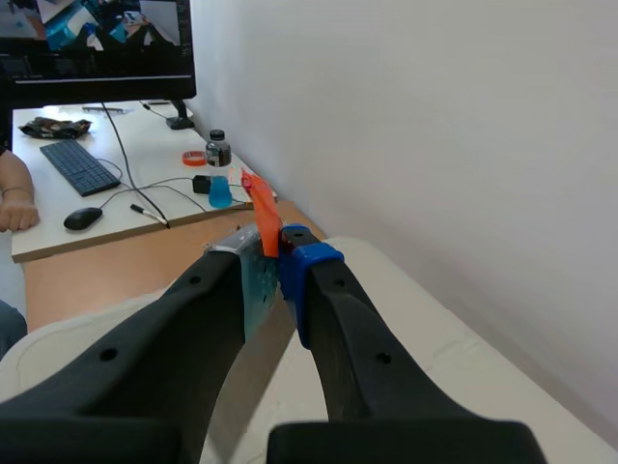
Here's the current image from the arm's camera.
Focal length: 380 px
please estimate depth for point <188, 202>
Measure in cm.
112.2 centimeters
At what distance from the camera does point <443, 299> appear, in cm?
75.3 centimeters
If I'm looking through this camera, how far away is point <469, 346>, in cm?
50.2 centimeters
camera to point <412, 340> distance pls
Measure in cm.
50.2 centimeters
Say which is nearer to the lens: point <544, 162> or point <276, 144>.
point <544, 162>
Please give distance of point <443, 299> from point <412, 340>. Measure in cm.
28.1 centimeters
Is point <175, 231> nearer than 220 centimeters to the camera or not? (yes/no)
yes
